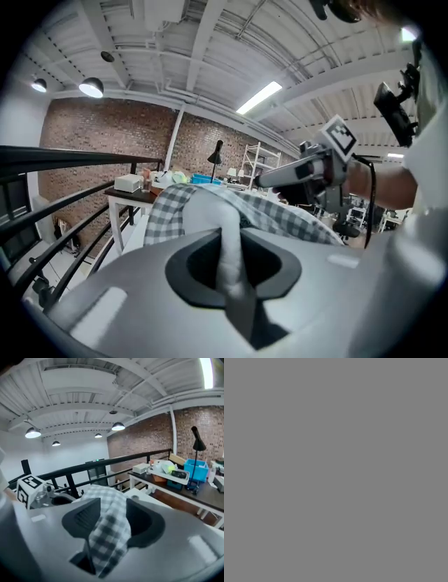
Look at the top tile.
Compute the depth of pixel [212, 111] in camera coordinates.
The distance between the camera and pixel [212, 111] comes out to 2.78 m.
Depth-wise, how much farther is pixel [161, 121] than pixel [161, 181]?
Along the optical axis, pixel [161, 121] is offset behind pixel [161, 181] by 1.71 m.
What depth does the camera see pixel [250, 135] at?
From the viewpoint of this photo, pixel [250, 135] is 3.37 m away.
If you stretched a string from pixel [250, 135] straight to pixel [161, 181], how long would it be?
distance from pixel [250, 135] to pixel [161, 181] is roughly 3.30 m
Next: depth of pixel [285, 111] minus depth of pixel [135, 167].
From the viewpoint, pixel [285, 111] is farther than pixel [135, 167] by approximately 1.37 m.
How far apart, point to point, are pixel [285, 111] and pixel [212, 111]?
As the crow flies, pixel [285, 111] to pixel [212, 111] is 2.04 m.
Find the distance between pixel [205, 99] and the camera.
From the viewpoint of this photo, pixel [205, 99] is 2.16 m away.
Distance between pixel [135, 167] and pixel [161, 121] please
Between pixel [135, 167] and pixel [161, 121], the distance is 1.97 m.
